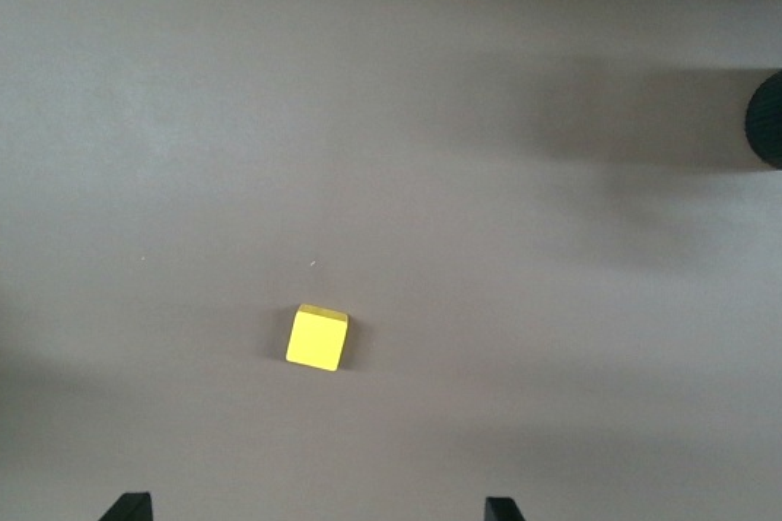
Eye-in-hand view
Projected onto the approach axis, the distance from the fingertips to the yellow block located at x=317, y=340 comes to 37.2 cm.
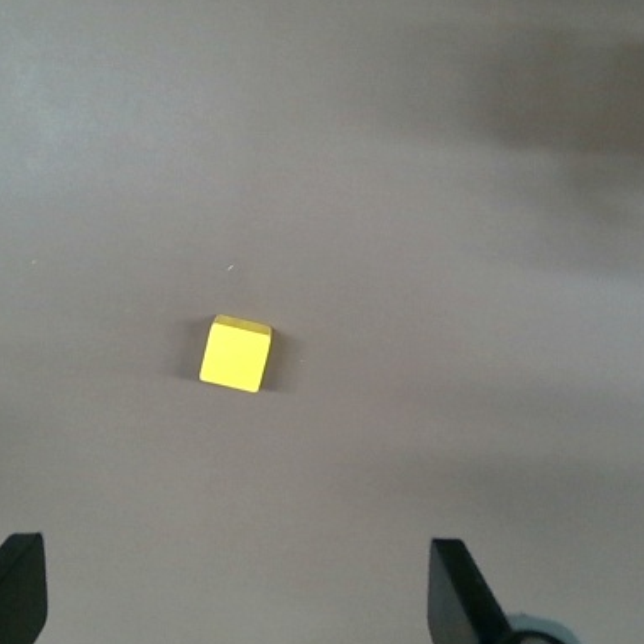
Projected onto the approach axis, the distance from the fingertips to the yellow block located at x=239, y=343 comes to 37.2 cm.
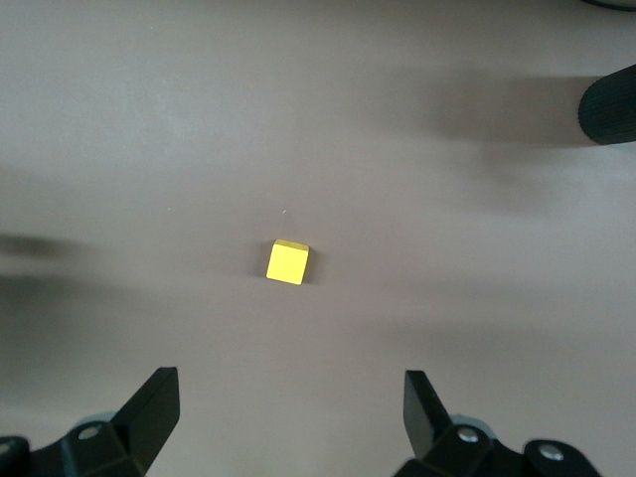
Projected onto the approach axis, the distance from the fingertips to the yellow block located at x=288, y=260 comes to 37.2 cm.
